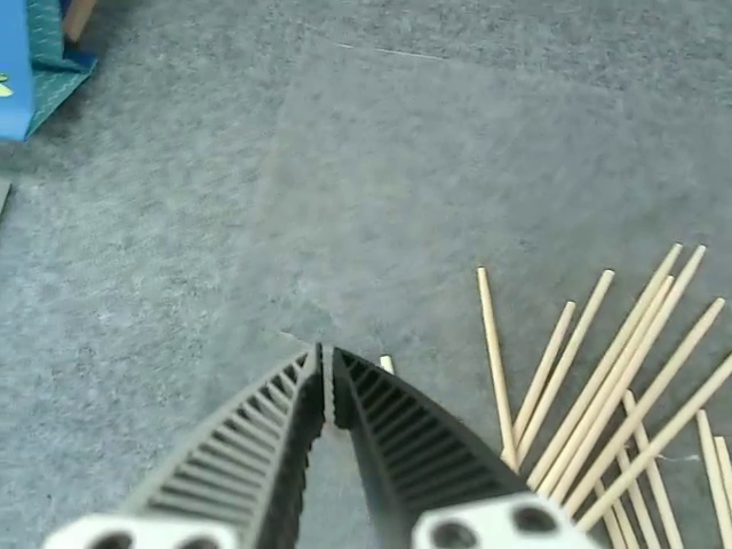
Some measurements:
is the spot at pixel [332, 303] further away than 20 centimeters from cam yes
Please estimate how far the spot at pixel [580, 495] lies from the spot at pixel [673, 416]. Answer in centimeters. 6.9 centimeters
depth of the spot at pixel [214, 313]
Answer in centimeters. 31.2 centimeters
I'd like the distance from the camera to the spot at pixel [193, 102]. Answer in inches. 14.0 inches
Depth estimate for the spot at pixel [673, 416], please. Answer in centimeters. 28.2 centimeters
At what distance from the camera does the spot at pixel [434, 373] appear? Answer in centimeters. 29.5 centimeters
